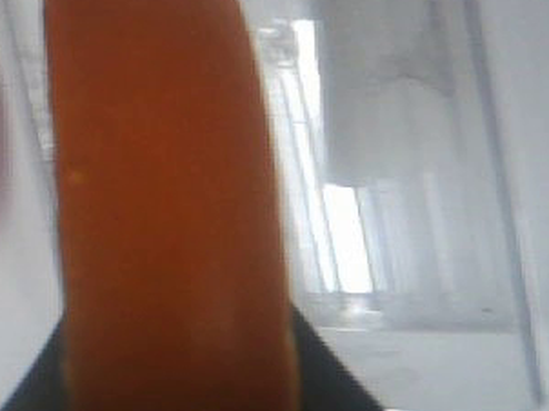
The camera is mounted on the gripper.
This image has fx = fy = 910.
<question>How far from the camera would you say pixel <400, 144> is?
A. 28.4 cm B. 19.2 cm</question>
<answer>A</answer>
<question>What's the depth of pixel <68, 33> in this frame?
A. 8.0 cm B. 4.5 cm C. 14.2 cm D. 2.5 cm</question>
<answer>A</answer>
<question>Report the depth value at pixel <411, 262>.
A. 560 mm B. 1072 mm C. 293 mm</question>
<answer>C</answer>
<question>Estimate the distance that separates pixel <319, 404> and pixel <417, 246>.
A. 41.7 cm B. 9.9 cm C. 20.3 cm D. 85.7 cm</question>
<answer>C</answer>
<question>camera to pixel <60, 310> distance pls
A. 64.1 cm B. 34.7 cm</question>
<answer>B</answer>
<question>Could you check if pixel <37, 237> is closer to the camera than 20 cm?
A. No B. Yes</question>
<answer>A</answer>
